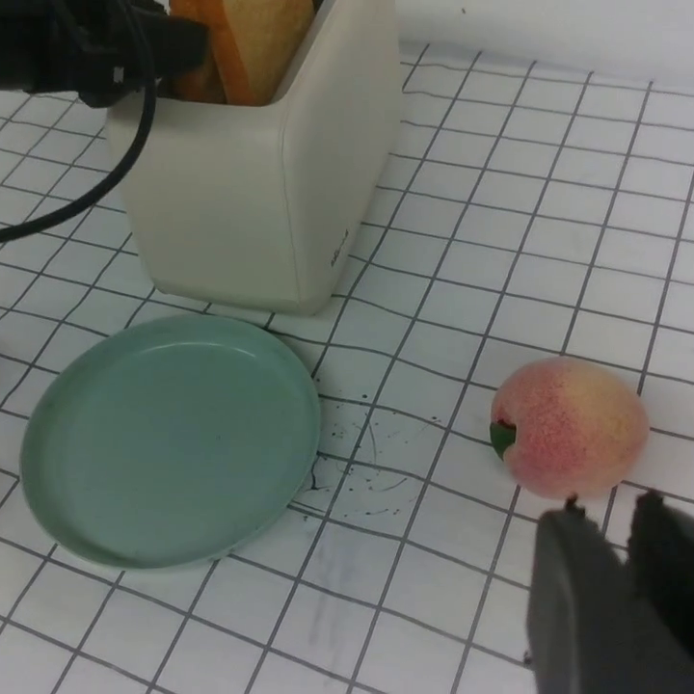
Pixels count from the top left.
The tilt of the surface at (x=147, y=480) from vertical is 89°.
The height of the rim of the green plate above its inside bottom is 12 mm.
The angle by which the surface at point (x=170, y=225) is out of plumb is 1°.
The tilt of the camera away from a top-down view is 41°.
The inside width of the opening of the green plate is 172 mm.
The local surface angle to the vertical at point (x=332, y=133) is 1°.
